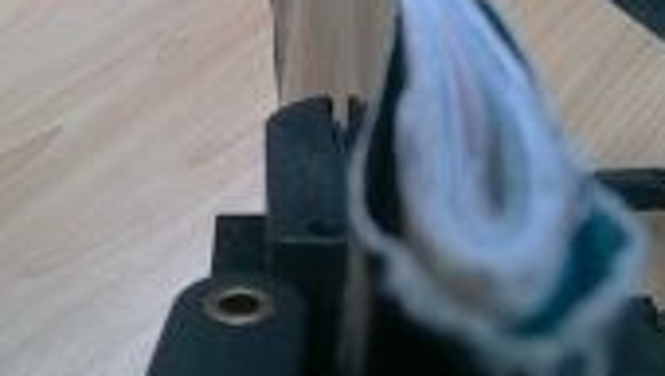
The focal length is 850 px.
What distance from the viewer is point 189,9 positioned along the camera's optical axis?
1.456 feet

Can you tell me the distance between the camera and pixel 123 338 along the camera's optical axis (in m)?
0.35

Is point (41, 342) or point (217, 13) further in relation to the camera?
point (217, 13)

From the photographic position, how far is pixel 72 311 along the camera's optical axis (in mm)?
349

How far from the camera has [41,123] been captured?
1.275 feet

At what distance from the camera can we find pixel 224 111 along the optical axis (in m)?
0.42

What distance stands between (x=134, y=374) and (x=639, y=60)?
13.30 inches

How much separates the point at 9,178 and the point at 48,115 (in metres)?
0.04

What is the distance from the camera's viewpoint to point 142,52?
16.63 inches

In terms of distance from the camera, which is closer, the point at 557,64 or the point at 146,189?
the point at 146,189

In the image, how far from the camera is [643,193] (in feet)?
1.37

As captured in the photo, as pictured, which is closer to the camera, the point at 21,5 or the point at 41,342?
the point at 41,342

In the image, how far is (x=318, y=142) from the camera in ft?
0.34

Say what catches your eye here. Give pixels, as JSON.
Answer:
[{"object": "magazine", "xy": [455, 182]}]

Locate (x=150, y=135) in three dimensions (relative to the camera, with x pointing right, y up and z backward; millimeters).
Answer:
(-87, 25, -400)

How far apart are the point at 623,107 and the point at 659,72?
0.134 feet

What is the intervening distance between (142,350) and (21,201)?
87 mm

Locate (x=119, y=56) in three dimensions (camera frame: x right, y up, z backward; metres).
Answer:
(-0.108, 0.066, -0.418)
